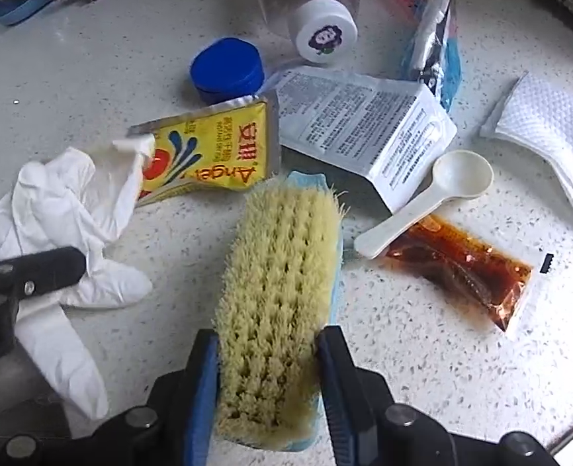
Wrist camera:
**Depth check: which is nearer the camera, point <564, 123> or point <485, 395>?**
Point <485, 395> is nearer.

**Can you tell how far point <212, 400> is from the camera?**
Somewhere near 94 millimeters.

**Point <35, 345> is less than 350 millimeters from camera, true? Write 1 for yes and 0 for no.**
1

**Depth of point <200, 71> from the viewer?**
Its depth is about 231 millimeters.

